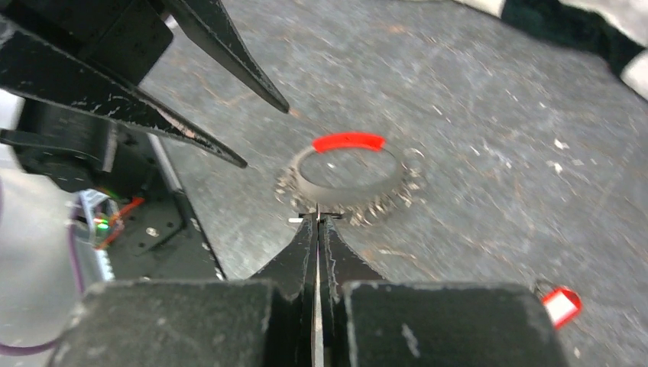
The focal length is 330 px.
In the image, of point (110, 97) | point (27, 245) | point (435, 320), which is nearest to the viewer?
point (435, 320)

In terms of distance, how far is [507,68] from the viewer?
35.9cm

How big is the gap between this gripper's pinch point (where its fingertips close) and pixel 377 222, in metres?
0.19

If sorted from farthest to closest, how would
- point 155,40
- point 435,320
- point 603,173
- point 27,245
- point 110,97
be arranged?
point 27,245
point 603,173
point 155,40
point 110,97
point 435,320

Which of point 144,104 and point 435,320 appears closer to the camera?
point 435,320

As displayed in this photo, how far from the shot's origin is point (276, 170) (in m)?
0.38

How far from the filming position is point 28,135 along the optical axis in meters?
0.28

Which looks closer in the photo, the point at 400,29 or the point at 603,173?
the point at 603,173

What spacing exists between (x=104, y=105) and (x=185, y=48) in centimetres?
41.6

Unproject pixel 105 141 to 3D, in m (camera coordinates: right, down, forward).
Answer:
(-0.214, -0.042, 0.324)

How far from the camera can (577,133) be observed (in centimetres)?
31.7

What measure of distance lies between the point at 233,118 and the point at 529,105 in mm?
340

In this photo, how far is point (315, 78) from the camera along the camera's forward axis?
0.42 metres

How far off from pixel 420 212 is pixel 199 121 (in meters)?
0.30

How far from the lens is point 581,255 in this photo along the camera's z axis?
279 millimetres

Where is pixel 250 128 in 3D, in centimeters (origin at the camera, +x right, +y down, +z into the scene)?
(-9.0, -7.0, 41.3)

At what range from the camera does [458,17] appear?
39.9cm

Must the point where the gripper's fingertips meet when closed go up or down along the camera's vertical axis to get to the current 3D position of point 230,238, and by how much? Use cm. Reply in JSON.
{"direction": "down", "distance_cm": 4.2}

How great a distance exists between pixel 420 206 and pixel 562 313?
0.14m

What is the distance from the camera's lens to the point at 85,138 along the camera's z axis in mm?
304

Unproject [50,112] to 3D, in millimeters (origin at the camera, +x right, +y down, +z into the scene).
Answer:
(-243, -65, 293)

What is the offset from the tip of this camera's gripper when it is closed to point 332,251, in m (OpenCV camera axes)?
(0.005, 0.003, -0.051)

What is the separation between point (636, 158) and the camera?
296 millimetres

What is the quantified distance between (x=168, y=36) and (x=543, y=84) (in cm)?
35.6

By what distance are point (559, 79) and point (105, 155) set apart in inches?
18.37

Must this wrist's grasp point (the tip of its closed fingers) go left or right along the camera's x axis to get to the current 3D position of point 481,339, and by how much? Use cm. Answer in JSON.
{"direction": "right", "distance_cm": 1.6}

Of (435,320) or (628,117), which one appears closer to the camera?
(435,320)
